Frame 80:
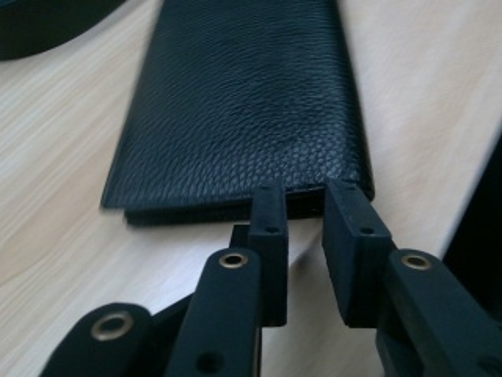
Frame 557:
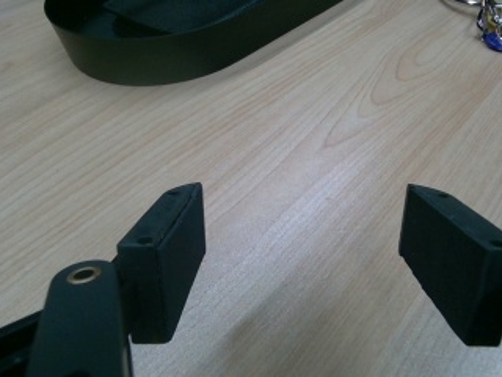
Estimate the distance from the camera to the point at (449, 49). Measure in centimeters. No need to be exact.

approx. 22cm

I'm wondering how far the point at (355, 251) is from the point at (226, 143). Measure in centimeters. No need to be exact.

approx. 9cm

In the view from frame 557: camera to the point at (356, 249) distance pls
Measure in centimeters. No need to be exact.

approx. 13cm

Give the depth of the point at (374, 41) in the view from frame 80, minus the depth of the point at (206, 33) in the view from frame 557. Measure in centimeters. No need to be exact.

-4cm

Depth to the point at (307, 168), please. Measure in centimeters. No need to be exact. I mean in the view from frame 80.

approx. 10cm

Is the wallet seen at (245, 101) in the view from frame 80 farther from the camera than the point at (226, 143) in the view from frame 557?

no

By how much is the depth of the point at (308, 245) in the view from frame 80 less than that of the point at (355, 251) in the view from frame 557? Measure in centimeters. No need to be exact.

3cm

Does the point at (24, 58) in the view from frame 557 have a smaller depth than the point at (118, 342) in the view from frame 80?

no

